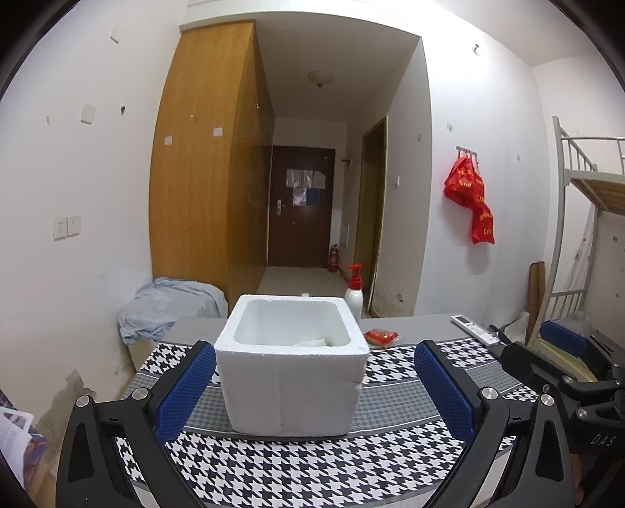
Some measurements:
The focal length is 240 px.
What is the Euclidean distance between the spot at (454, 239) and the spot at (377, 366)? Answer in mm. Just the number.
1344
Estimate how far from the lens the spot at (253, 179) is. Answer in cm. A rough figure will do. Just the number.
220
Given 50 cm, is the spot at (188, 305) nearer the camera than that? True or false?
False.
